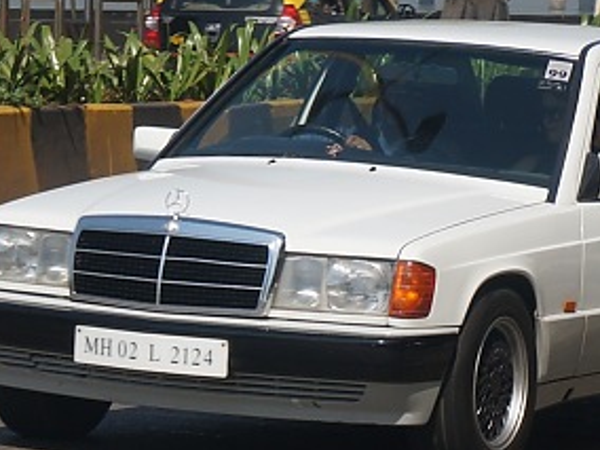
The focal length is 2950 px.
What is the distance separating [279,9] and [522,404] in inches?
852

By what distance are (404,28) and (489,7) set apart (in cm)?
3037

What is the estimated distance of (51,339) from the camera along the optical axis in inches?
387

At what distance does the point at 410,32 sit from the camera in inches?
438

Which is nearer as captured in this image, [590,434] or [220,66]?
[590,434]

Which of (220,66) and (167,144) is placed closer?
(167,144)

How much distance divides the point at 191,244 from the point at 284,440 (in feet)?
4.51

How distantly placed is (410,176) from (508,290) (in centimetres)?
69

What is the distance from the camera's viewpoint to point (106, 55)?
848 inches

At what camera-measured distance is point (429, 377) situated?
953 centimetres

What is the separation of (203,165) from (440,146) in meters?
0.87

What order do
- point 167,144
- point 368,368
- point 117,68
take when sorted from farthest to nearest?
point 117,68, point 167,144, point 368,368

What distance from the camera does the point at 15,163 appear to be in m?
18.0

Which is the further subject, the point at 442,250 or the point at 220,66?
the point at 220,66

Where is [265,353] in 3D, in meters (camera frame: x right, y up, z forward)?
(-0.11, -0.41, 9.48)

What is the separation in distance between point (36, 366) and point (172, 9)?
22.2 metres

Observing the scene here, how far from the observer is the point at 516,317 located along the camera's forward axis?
995 centimetres

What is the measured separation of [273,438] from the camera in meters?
10.8

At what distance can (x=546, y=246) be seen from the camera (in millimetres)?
10071

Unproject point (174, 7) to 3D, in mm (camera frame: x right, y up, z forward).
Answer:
(-1360, 2352, 31966)

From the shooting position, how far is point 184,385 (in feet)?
31.6

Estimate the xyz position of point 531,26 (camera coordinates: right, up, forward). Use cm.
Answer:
(89, 76, 1142)

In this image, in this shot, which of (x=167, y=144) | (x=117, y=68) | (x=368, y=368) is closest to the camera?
(x=368, y=368)
